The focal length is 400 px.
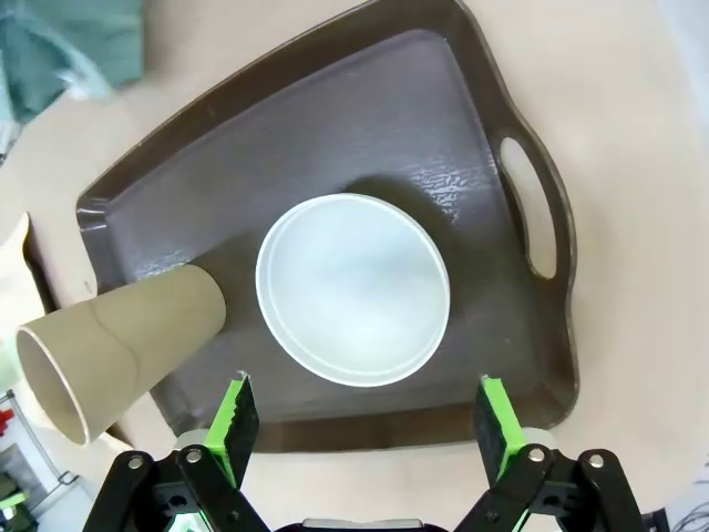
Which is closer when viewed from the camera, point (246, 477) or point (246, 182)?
point (246, 182)

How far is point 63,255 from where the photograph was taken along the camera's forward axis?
40.6 centimetres

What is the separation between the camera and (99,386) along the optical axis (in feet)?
0.628

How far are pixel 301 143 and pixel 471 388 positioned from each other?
8.19 inches

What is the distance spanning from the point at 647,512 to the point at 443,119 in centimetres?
38.9

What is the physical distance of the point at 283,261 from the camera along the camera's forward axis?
0.803 feet

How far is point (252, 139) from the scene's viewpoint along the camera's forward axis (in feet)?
0.884

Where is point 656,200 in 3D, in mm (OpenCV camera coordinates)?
(185, -46, 195)

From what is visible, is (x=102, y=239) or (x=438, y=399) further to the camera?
(x=102, y=239)

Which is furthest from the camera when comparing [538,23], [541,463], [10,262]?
[10,262]

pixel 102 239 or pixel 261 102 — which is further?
pixel 102 239

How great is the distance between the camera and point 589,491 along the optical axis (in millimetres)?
77

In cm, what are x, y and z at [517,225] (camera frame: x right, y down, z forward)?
(9.8, -2.9, 22.8)

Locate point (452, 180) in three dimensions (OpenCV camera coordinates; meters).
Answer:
(0.059, -0.057, 0.234)

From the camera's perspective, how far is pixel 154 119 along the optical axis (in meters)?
0.297

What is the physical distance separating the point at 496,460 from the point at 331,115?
0.717 feet

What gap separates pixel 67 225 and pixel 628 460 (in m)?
0.617

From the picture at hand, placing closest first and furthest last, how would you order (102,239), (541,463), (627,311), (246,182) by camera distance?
(541,463), (627,311), (246,182), (102,239)

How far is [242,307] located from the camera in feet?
1.050

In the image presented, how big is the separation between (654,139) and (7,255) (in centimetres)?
79.4

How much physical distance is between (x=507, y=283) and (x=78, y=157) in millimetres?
428

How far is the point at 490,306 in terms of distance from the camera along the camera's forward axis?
251 mm

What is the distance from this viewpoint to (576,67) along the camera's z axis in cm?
18.9
